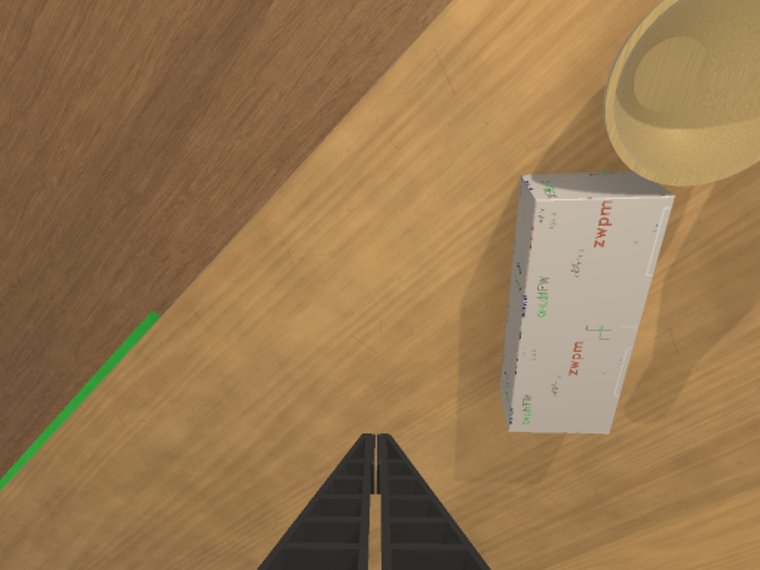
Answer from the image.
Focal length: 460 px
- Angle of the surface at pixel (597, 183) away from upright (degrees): 0 deg
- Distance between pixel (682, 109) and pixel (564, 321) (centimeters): 16.6 centimetres
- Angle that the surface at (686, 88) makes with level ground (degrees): 0 deg
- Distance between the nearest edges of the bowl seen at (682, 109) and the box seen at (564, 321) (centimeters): 0.8 centimetres
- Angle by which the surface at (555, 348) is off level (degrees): 0 deg
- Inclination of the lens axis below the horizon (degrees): 59 deg
